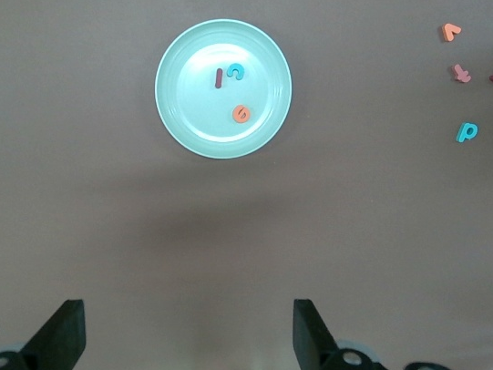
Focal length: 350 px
* **Cam view up-or-down from the gripper axis for the green plate seen at <196, 107>:** up
* **the green plate seen at <196, 107> forward offset from the jaw tips along the approach axis:** 38 cm
